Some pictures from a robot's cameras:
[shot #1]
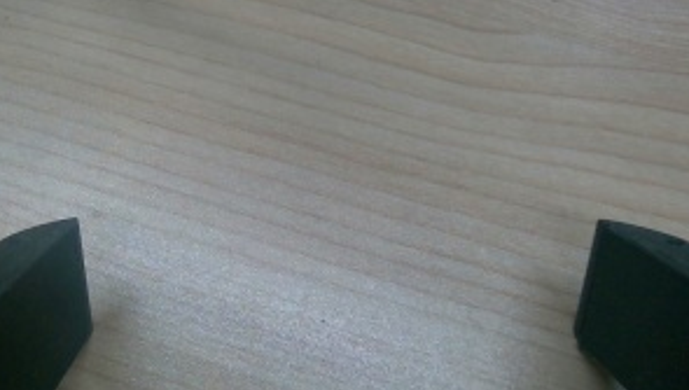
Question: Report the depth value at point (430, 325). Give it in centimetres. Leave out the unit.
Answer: 8.1

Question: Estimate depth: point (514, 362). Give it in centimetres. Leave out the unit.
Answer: 8.0

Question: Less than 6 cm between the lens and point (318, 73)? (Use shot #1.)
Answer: nope

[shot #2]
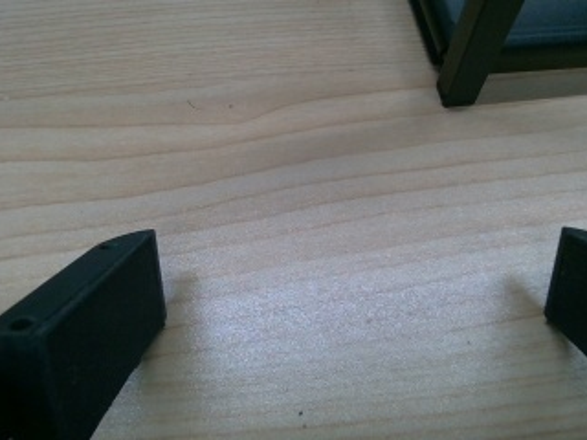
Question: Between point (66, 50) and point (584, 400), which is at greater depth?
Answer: point (66, 50)

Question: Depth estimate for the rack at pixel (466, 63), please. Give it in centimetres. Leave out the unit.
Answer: 8.3

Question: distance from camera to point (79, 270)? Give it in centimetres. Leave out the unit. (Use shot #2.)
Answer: 5.4

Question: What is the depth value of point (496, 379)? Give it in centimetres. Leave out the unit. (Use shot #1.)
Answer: 7.8

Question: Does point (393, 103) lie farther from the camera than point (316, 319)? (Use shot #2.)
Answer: yep

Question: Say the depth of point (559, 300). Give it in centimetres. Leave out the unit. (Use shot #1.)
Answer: 8.5

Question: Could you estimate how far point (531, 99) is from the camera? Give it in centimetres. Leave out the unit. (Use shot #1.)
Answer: 10.4

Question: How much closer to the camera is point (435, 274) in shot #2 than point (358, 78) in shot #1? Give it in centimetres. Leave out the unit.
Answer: 2.3

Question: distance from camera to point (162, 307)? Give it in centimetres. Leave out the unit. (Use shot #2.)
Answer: 7.2

